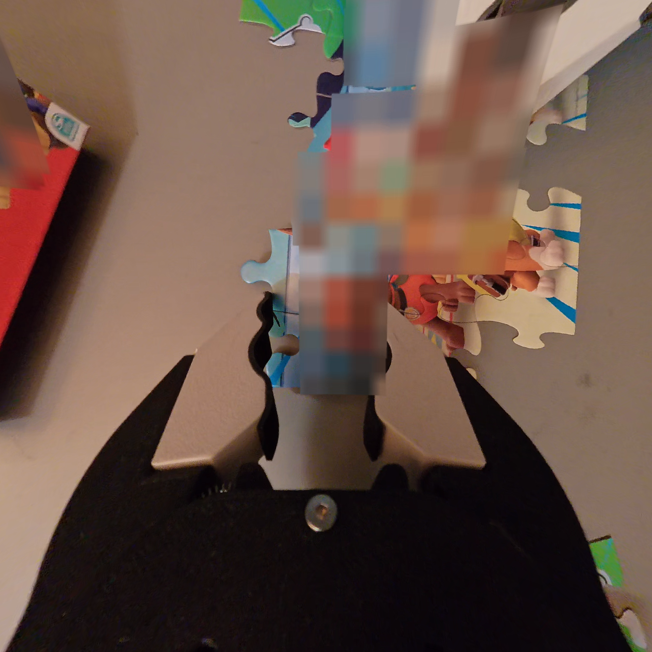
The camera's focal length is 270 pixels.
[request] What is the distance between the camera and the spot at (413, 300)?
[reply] ~16.5 centimeters.
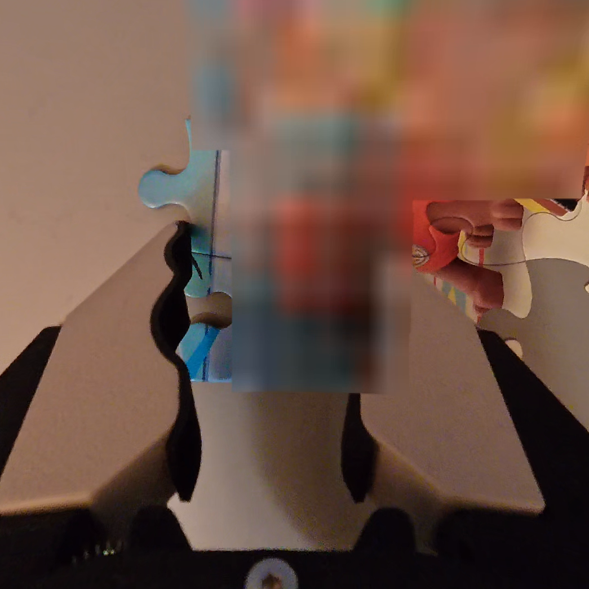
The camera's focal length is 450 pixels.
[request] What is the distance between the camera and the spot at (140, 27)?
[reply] ~14.5 centimeters.
